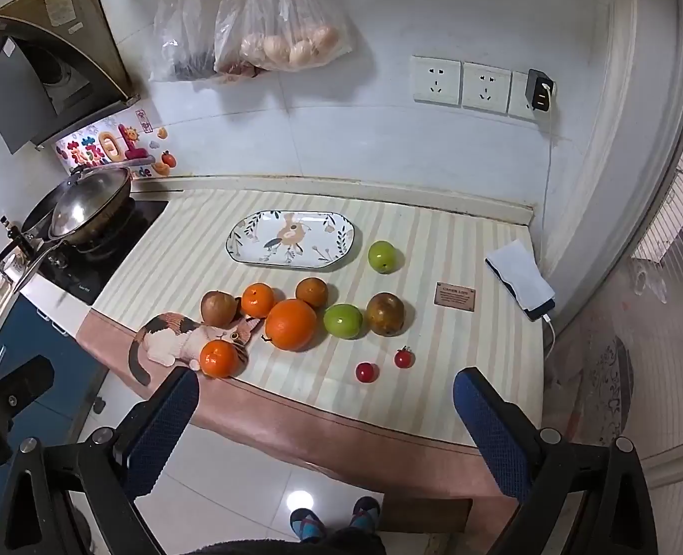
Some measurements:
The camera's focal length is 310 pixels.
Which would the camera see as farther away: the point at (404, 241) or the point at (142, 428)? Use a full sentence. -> Depth comparison of the point at (404, 241) and the point at (142, 428): the farther is the point at (404, 241).
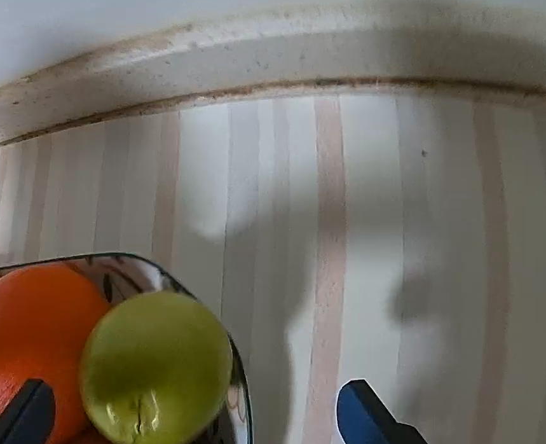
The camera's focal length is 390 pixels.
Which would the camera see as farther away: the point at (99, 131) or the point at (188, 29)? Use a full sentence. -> Depth comparison of the point at (99, 131) and the point at (188, 29): the farther is the point at (99, 131).
